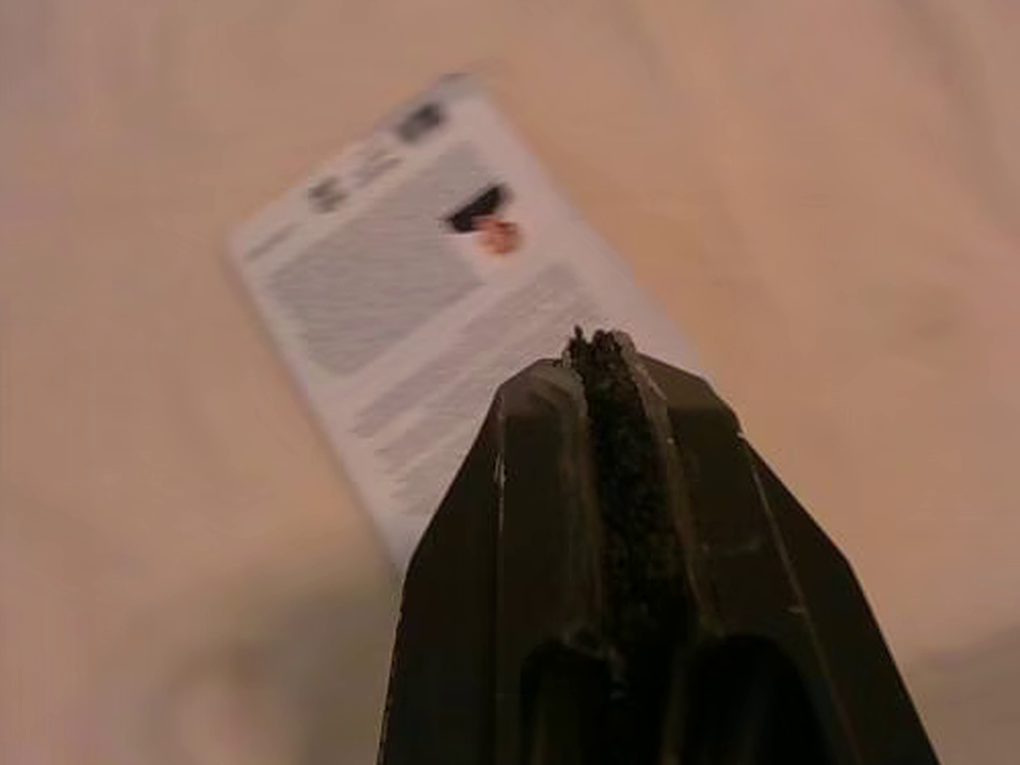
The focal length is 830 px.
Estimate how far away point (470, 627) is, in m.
0.062
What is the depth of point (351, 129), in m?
0.355
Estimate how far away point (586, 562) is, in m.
0.063
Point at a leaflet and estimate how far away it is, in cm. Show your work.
Location: (445, 298)
Opposite edges: (309, 398), (580, 219)
Apparent size = sqrt((580 - 309)**2 + (398 - 219)**2) = 325 px
Actual size ~ 12.4 cm
Distance = focal length * actual size / apparent size = 830 * 12.4 / 325 = 31.7 cm
